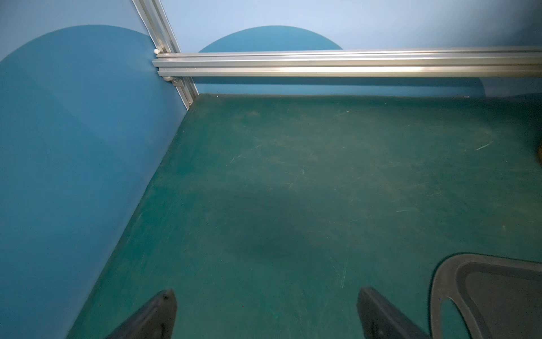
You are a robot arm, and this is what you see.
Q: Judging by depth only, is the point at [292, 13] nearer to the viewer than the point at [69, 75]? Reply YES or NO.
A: NO
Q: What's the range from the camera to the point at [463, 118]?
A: About 0.337 m
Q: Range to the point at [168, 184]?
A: About 0.338 m
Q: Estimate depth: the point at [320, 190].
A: About 0.298 m
